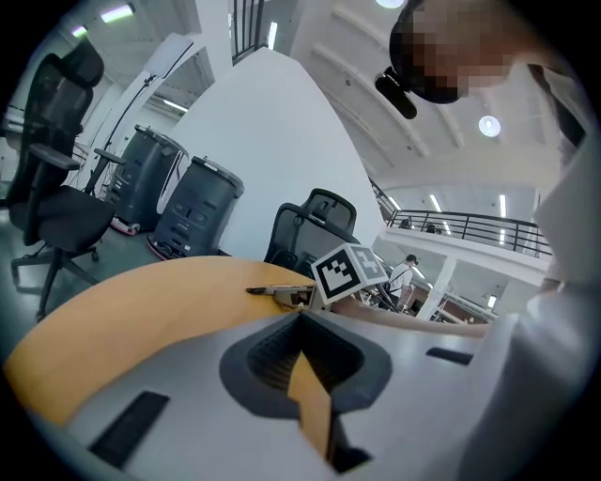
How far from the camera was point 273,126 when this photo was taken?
1.750 m

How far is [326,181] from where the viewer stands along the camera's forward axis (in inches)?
85.69

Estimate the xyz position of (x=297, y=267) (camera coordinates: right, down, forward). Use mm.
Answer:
(-25, 159, 850)

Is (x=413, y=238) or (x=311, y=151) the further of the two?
(x=413, y=238)

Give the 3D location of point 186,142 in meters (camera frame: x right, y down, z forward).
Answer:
(-1.631, -1.407, 1.428)

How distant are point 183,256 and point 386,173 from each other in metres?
8.147

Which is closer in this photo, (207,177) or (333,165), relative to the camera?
(207,177)

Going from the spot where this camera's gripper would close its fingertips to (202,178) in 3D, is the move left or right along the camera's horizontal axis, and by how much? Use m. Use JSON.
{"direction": "left", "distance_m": 0.921}

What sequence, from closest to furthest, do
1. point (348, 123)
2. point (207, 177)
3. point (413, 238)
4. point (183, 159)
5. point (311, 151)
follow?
point (207, 177) < point (183, 159) < point (311, 151) < point (413, 238) < point (348, 123)

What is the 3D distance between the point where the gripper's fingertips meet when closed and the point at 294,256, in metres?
0.742

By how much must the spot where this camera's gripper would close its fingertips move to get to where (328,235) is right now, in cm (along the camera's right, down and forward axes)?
(13.2, -8.4, 62.0)

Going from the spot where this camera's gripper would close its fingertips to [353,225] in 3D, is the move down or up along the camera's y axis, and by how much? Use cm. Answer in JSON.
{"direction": "up", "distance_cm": 13.8}

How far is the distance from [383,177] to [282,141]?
6465mm

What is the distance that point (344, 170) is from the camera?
2240mm

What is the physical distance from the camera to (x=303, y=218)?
0.774 meters

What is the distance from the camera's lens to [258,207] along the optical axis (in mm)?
1945

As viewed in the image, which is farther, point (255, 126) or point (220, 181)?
point (255, 126)

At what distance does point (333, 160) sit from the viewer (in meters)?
2.145

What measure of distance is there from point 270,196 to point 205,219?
3.310 ft

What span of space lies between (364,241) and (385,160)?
544.8cm

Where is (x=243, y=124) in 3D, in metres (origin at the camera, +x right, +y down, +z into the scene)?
(-0.835, -1.693, 1.621)

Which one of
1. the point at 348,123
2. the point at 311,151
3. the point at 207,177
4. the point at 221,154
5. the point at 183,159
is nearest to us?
the point at 207,177

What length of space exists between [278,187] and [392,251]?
5.711 metres

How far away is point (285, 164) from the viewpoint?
1.926m

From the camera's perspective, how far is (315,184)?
2.133 m

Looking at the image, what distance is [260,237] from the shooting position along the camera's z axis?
2.038m

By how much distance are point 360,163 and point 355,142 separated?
4802mm
